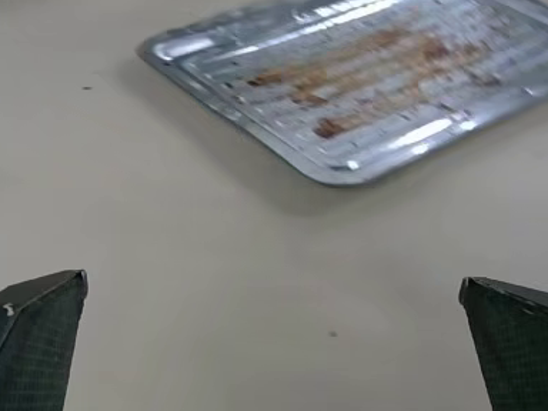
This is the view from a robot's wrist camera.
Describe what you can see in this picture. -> A silver metal tray with brown stains sits on a pale surface, with two dark gripper fingers showing at the bottom corners.
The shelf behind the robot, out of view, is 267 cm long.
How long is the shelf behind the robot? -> The shelf is 267 cm long.
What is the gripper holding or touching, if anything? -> The gripper isn't holding anything.
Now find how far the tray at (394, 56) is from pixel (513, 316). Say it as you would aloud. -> two hundred twenty-one millimetres
